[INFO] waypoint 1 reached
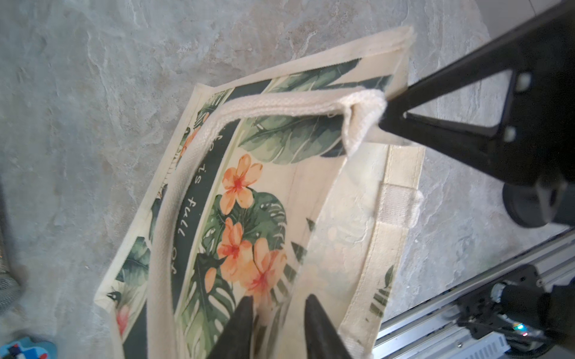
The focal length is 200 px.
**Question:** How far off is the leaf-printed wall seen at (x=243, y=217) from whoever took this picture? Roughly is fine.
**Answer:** 0.12 m

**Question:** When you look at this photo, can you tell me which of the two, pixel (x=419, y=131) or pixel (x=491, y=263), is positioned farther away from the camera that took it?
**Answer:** pixel (x=491, y=263)

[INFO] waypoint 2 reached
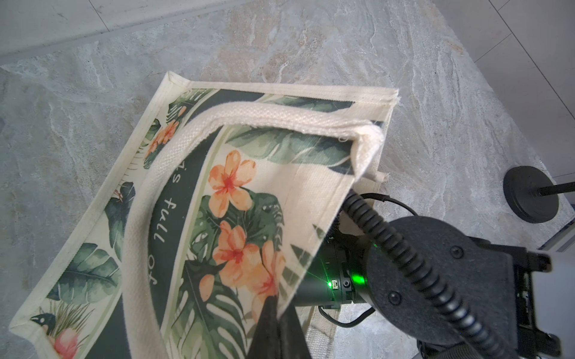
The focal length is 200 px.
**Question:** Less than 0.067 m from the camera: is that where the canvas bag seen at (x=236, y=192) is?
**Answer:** no

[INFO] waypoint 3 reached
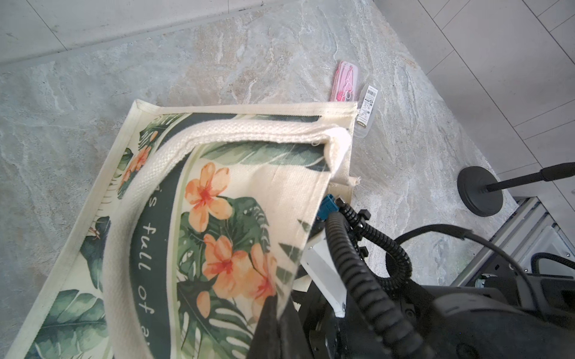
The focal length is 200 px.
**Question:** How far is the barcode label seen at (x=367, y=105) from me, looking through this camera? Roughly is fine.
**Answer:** 0.46 m

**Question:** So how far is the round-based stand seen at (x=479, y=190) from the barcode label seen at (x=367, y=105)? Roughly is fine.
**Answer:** 0.32 m

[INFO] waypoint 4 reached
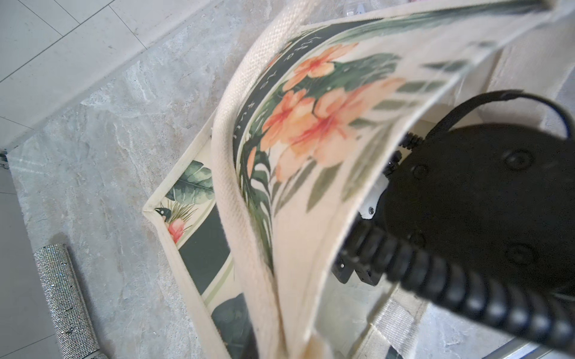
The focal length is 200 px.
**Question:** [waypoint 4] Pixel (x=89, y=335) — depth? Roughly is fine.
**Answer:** 0.31 m

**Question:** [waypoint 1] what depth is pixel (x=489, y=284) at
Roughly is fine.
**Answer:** 0.39 m

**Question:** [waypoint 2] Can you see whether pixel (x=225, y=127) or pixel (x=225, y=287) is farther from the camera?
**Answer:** pixel (x=225, y=127)

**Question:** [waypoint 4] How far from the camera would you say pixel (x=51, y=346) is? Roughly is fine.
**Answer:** 0.34 m

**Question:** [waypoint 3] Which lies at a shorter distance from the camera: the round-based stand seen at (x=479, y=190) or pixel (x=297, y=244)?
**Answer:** pixel (x=297, y=244)

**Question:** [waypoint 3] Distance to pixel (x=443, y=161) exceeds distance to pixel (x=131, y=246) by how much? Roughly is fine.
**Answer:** 0.33 m

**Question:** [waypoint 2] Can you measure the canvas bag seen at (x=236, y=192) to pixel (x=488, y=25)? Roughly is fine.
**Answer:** 0.79 m

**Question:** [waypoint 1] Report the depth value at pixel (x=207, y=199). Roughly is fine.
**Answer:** 0.15 m

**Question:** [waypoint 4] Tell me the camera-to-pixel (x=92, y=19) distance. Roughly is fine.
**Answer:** 0.38 m

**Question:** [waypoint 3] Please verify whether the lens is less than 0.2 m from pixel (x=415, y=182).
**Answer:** no

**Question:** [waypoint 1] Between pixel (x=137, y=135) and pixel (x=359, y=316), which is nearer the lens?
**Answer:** pixel (x=359, y=316)

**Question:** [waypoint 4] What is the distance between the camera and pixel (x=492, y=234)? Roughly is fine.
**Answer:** 0.07 m

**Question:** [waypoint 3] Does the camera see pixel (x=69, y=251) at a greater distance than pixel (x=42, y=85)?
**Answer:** no

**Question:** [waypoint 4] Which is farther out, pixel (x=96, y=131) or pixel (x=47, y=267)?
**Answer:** pixel (x=96, y=131)

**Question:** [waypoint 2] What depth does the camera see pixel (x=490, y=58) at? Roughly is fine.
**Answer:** 0.50 m

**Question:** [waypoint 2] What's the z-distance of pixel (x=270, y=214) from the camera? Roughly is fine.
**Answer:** 0.12 m

